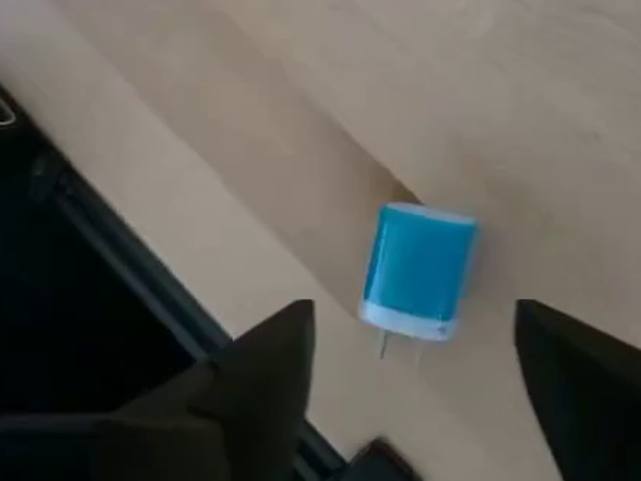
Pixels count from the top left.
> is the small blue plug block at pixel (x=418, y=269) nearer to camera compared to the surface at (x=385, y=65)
yes
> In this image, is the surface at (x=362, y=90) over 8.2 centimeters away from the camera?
yes
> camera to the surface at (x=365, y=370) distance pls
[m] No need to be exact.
about 0.17 meters
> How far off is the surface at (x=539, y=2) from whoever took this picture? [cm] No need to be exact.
about 14 centimeters
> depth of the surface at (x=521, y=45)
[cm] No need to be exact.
about 14 centimeters
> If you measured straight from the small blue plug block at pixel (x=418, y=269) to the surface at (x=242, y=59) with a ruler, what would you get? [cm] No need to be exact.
about 10 centimeters
